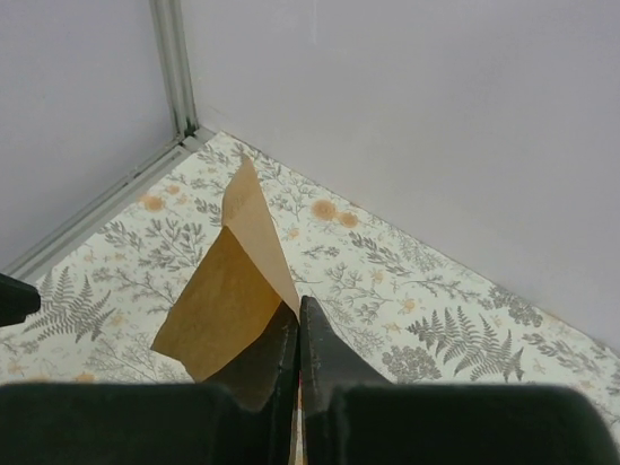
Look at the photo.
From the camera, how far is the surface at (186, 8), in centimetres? 62.4 centimetres.
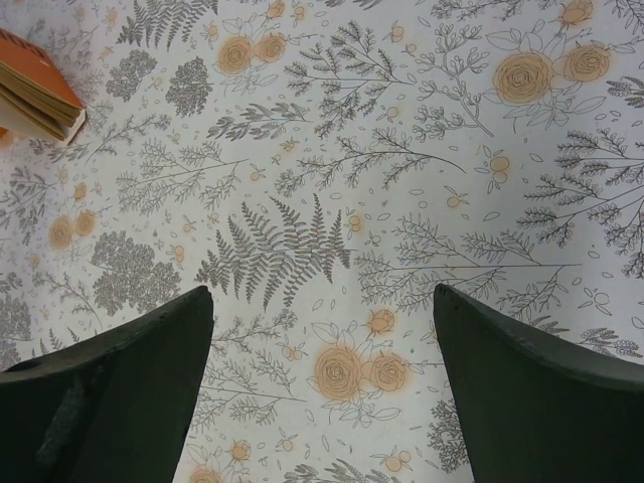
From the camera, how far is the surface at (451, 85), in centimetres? 30.6 centimetres.
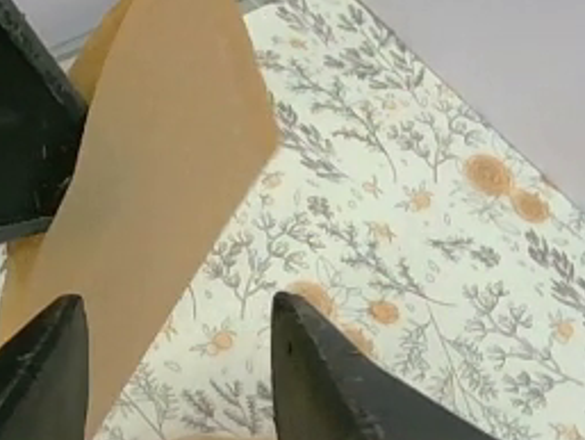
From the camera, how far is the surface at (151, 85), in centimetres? 16.2 centimetres.
